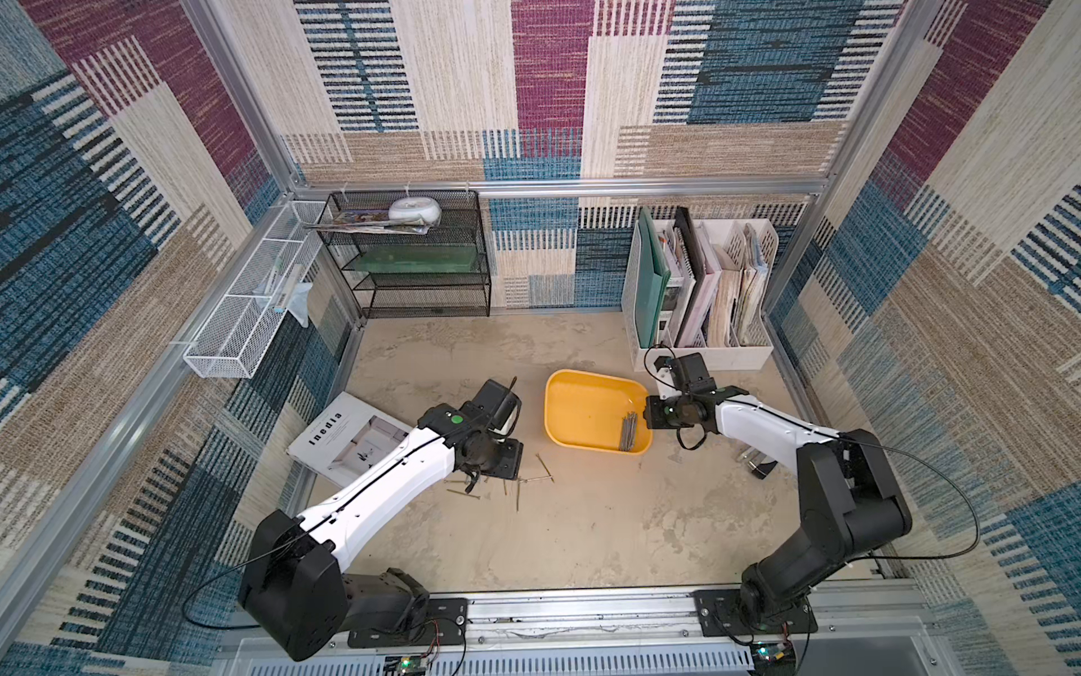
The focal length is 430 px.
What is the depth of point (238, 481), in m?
0.789
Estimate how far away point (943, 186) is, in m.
0.702
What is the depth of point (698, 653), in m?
0.718
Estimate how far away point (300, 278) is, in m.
0.822
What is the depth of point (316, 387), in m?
1.054
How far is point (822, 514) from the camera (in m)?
0.473
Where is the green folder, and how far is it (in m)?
(653, 271), 0.868 m
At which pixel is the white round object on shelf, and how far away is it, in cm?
(427, 210), 89.7 cm
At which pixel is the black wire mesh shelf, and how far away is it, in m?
(400, 253), 1.072 m
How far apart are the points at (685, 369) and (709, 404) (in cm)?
10.2
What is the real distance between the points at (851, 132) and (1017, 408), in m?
0.592
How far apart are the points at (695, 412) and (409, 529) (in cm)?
60.0
